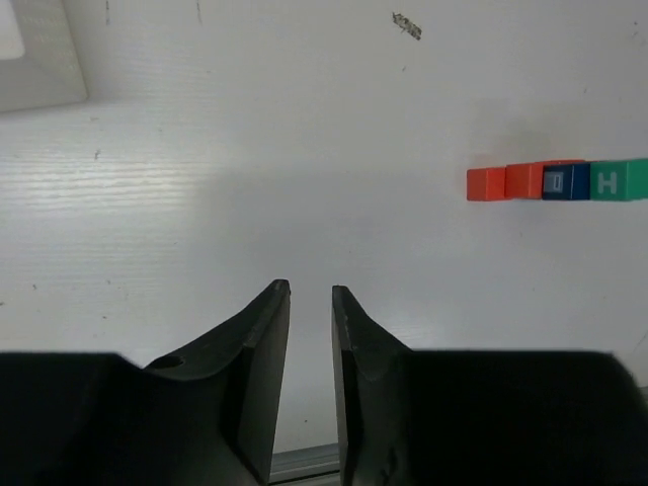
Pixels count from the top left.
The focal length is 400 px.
farther target (pixel (70,144), the white rectangular tray located at (41,62)) ... pixel (70,144)
true distance pixel (592,49) to the white rectangular tray located at (41,62) ... 475mm
viewer distance to pixel (225,313) ... 338mm
far object pixel (52,43) vs pixel (408,133) ... pixel (408,133)
range to pixel (474,328) ... 406mm
pixel (29,170) distance from lens ... 287mm
line length pixel (408,133) to pixel (70,144) ... 274mm
range to pixel (592,49) ... 398mm
